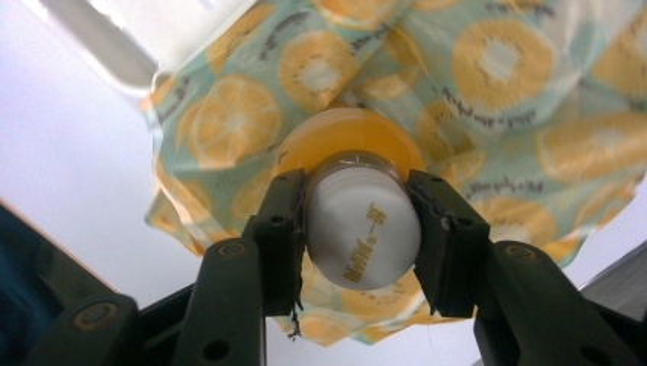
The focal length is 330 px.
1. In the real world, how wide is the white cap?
Roughly 2.9 centimeters.
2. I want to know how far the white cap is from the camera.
Roughly 8.5 centimeters.
